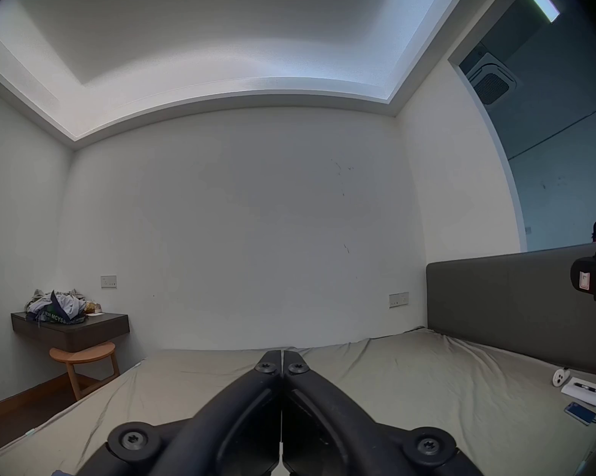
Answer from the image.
[INFO] range to the point at [193, 239] (m): 1.4
[INFO] the point at [167, 356] distance to camera (m): 1.1
[INFO] distance camera to the point at [212, 213] (m): 1.4
[INFO] depth at the point at [115, 198] (m): 1.3
[INFO] the point at [435, 299] distance from viewpoint (m): 1.3
